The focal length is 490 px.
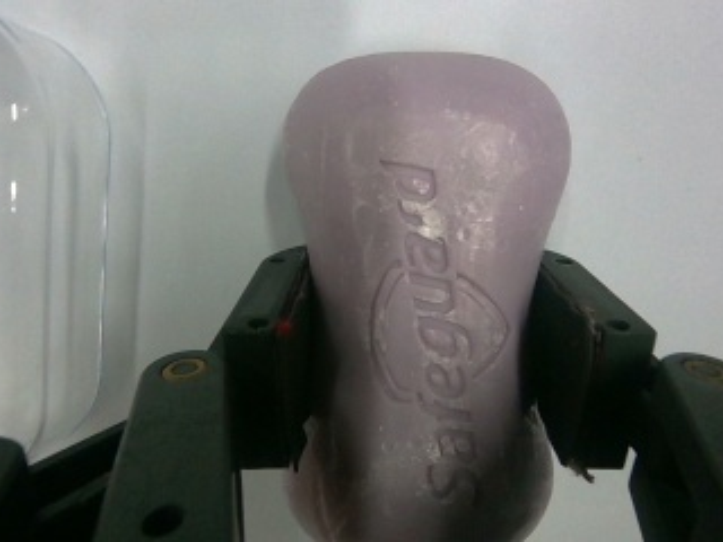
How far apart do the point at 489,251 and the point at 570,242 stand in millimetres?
47

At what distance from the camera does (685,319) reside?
110 millimetres

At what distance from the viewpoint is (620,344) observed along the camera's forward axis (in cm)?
6.8

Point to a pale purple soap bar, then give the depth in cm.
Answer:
[423,281], 7.0 cm

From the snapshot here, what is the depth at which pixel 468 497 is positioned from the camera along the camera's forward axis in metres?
0.072

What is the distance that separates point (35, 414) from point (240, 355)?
79mm

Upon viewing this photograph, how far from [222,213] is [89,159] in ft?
0.103

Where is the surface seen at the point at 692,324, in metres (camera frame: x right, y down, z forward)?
(0.076, 0.012, 0.110)

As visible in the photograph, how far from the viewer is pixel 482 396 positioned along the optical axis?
7.2 centimetres

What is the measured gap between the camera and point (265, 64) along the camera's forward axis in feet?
0.342

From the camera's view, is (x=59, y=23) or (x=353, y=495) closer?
(x=353, y=495)

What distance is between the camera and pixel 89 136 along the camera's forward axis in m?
0.107

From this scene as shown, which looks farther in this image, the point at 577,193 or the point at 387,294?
the point at 577,193

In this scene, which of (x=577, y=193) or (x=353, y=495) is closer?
(x=353, y=495)

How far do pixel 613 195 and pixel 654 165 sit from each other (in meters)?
0.011

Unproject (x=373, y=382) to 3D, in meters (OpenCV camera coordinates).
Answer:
(0.002, 0.016, 0.072)

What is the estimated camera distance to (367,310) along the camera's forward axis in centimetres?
7.2

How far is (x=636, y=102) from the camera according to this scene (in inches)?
4.09
